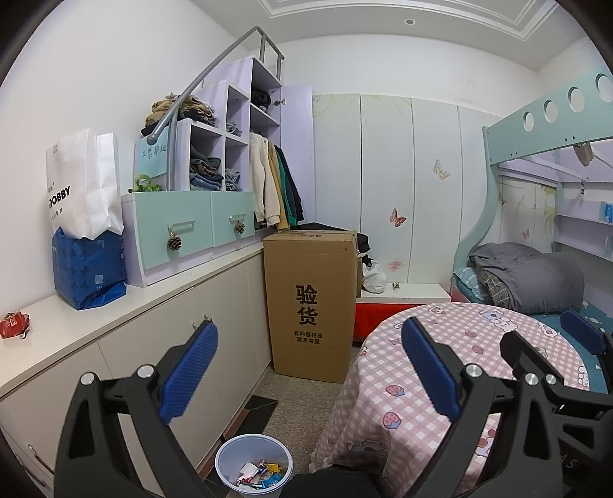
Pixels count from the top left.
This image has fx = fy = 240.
**Question:** Estimate how far from the lens the surface at (454, 265) is.
**Answer:** Roughly 62 in.

**Question:** dist the surface at (427, 353) to the surface at (269, 169)?
**Answer:** Straight line: 51 in.

**Question:** Distance from the surface at (322, 268) to the surface at (354, 219)?
**Answer:** The distance is about 29 in.

**Question:** Range to the surface at (240, 359)?
**Answer:** 38 in or so.

**Question:** Which lies at the greater depth: the surface at (338, 263) or the surface at (269, 169)?
**Answer:** the surface at (269, 169)

